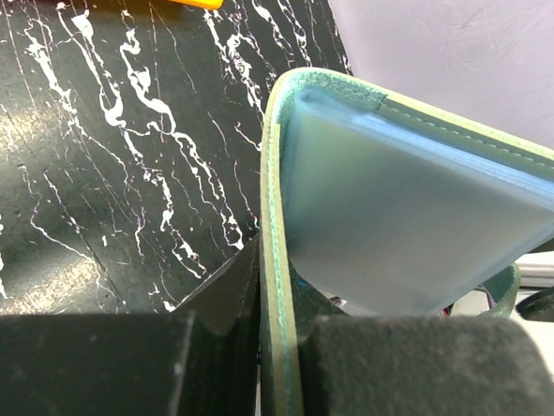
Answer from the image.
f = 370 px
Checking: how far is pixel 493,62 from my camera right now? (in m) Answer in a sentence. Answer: From the lens, pixel 493,62 is about 0.526 meters away.
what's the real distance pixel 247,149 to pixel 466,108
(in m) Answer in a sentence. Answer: As the crow flies, pixel 247,149 to pixel 466,108 is 0.374 meters.
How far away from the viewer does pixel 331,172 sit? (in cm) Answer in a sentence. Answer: Pixel 331,172 is at a depth of 10.8 centimeters.
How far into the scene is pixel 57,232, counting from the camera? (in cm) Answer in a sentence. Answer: Pixel 57,232 sits 27.4 centimeters from the camera.
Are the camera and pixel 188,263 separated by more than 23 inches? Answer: no
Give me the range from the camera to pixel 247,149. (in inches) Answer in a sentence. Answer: Measured from the camera, pixel 247,149 is 16.9 inches away.
